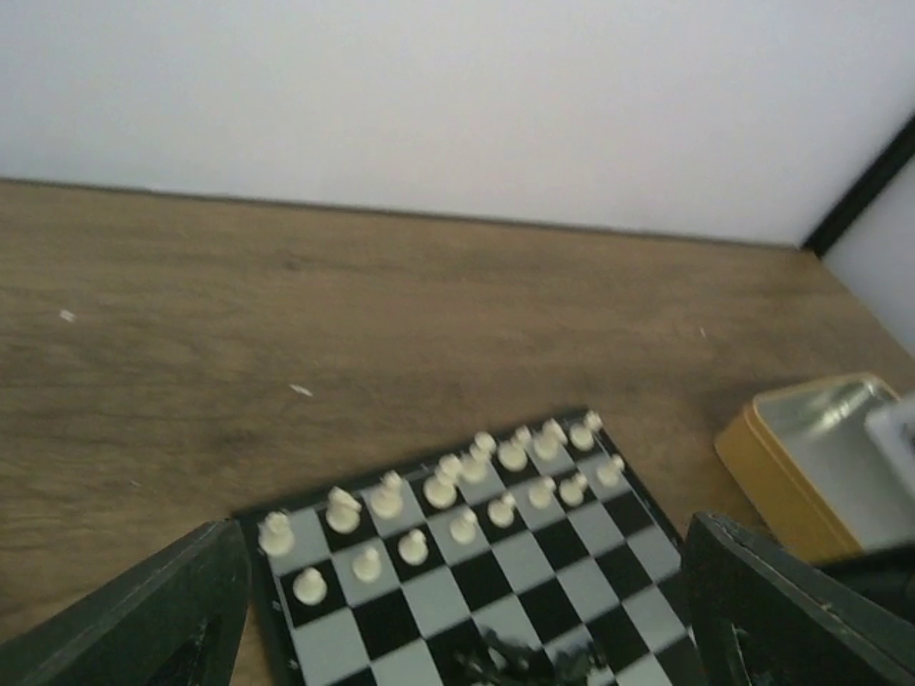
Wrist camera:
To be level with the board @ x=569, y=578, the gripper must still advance 0.189 metres.
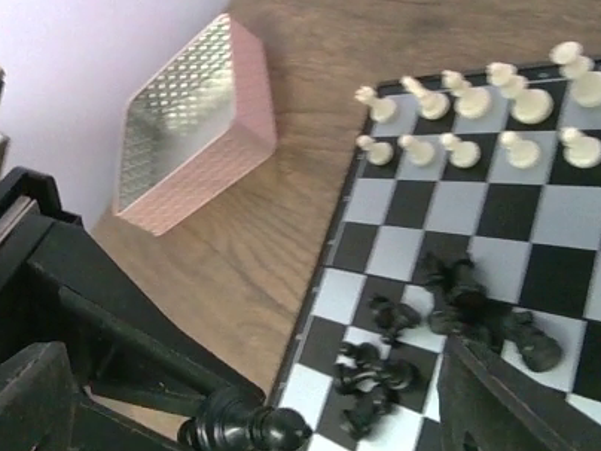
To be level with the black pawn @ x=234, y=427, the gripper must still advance 0.032 metres.
